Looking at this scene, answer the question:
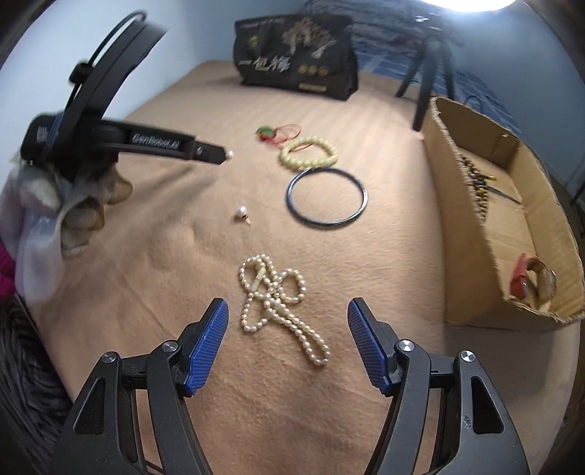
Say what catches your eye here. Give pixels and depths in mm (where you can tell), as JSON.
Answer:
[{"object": "cardboard box", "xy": [475, 234], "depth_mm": 99}, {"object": "red-strapped watch", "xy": [532, 283]}, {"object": "pearl necklace", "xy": [278, 303]}]

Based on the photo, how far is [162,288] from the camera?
158 millimetres

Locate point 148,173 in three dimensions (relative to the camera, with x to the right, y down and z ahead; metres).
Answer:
(-0.177, -0.089, 0.237)

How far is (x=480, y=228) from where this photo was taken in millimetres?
93

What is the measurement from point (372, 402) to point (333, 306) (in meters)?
0.072

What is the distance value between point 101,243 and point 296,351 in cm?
23.4

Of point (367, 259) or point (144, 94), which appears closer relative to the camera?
point (367, 259)

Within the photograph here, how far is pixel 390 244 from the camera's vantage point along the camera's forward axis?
0.163 m

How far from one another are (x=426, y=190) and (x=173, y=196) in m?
0.257

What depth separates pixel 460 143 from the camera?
0.219 meters

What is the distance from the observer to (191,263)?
6.61 inches

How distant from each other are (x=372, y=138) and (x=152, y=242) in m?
0.266

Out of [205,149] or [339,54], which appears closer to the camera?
[205,149]

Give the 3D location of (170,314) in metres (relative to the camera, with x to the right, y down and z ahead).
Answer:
(-0.089, 0.054, 0.147)

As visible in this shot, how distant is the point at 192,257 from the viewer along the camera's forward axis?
17.0cm

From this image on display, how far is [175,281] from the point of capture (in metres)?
0.160

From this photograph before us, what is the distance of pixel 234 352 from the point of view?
13.2cm

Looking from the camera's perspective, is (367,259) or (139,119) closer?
(367,259)
